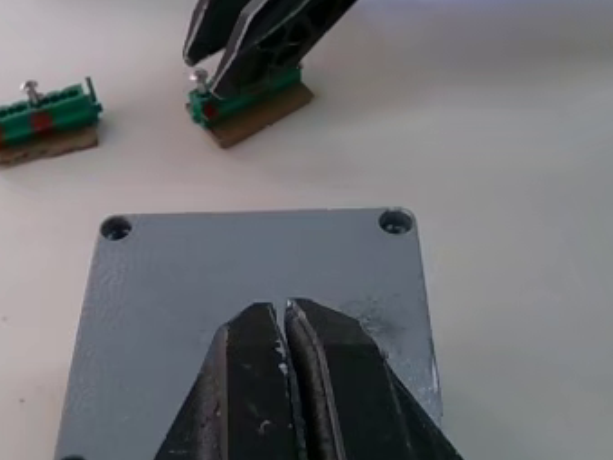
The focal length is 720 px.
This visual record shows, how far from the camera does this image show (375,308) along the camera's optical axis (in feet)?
0.499

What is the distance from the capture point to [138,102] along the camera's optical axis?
0.925ft

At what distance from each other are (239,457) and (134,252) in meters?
0.107

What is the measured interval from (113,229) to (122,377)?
43 mm

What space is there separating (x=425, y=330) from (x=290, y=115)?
14.6cm

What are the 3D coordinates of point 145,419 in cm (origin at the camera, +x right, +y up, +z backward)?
(-3.1, -3.7, -13.4)

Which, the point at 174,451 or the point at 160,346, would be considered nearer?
the point at 174,451

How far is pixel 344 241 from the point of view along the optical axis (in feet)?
0.537

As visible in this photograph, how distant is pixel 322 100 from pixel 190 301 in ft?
0.480

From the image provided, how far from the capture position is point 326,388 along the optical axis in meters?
0.071

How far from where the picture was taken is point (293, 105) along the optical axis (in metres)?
0.274

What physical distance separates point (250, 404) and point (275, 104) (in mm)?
215

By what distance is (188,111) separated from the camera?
276 mm

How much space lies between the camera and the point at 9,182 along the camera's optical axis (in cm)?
25.5

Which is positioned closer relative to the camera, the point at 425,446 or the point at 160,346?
the point at 425,446

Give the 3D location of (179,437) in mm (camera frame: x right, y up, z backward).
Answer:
(-12, -20, -67)

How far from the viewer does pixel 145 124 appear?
274 mm

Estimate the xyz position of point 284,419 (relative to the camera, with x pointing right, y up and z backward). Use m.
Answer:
(-0.002, -0.018, -0.067)

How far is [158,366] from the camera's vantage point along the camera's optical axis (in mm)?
143

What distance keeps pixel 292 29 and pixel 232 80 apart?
27mm

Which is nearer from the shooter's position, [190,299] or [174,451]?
[174,451]
